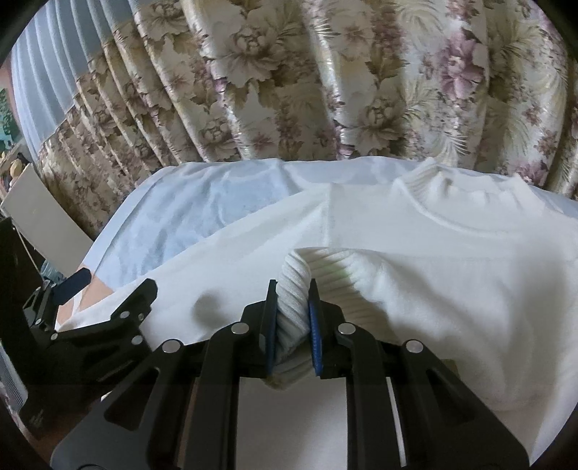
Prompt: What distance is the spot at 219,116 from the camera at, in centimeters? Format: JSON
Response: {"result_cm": 50.8}

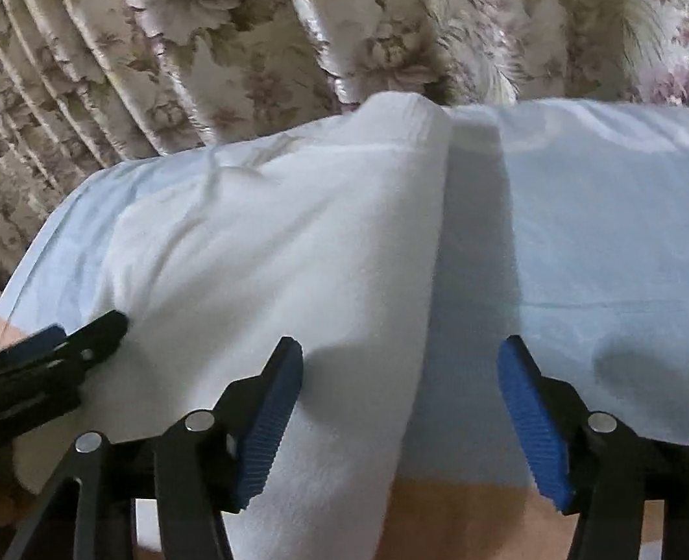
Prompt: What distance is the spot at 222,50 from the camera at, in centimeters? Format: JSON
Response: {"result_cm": 47.0}

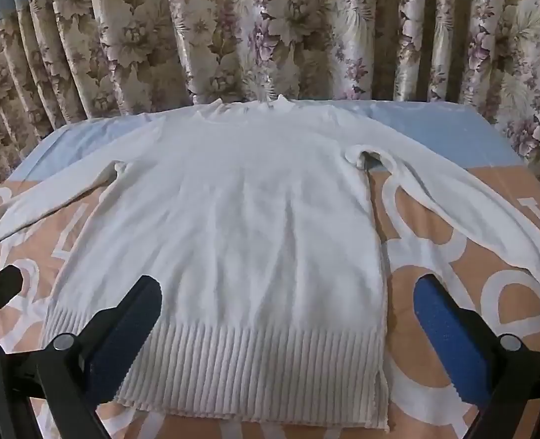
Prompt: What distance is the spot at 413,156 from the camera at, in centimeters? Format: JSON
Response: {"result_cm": 41.2}

